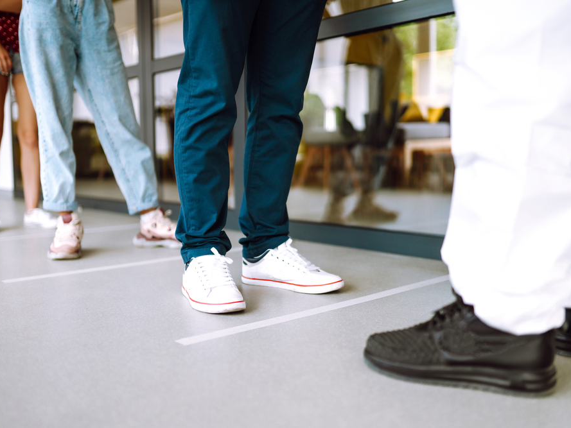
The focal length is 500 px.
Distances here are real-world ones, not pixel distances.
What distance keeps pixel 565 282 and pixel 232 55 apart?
0.78 meters

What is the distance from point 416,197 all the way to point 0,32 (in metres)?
2.42

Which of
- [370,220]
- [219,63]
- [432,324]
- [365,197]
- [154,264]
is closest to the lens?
[432,324]

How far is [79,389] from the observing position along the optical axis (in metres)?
0.69

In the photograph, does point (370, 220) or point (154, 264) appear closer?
point (154, 264)

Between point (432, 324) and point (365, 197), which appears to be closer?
point (432, 324)

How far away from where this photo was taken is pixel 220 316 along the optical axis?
1.03 meters

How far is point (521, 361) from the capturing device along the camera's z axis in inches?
26.1

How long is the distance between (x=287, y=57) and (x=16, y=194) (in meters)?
3.54

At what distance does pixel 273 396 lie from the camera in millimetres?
676

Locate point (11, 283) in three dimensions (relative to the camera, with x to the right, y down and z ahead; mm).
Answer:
(-735, 186, 1329)

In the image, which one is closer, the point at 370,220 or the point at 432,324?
the point at 432,324

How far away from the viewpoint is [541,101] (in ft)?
1.96

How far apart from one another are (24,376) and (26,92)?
6.34ft

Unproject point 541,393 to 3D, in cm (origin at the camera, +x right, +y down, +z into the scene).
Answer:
(35, 24, 68)

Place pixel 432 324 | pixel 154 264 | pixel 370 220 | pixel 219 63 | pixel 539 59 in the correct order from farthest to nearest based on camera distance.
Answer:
pixel 370 220 → pixel 154 264 → pixel 219 63 → pixel 432 324 → pixel 539 59

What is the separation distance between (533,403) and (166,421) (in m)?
0.47

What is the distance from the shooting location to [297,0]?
46.1 inches

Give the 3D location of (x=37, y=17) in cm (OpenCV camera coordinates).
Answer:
(-80, -64, 160)

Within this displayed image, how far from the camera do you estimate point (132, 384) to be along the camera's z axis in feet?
2.32

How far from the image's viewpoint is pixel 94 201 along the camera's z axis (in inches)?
126

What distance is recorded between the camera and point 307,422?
608mm

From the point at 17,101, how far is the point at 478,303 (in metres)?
2.36
